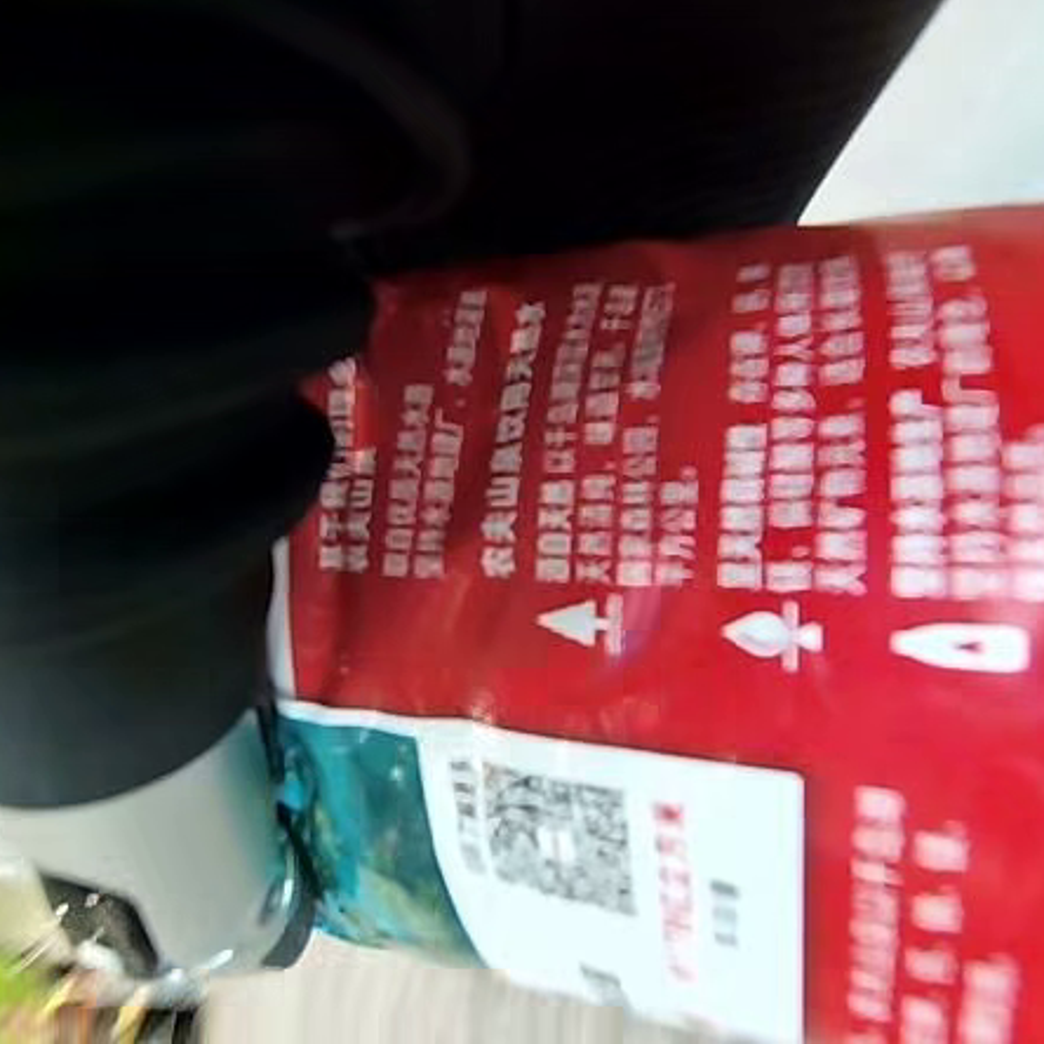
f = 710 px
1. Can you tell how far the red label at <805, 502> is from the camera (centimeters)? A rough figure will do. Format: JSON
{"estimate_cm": 6}
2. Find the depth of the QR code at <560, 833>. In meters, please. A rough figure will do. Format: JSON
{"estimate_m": 0.06}
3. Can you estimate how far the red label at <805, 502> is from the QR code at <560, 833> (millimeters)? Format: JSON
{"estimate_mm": 36}
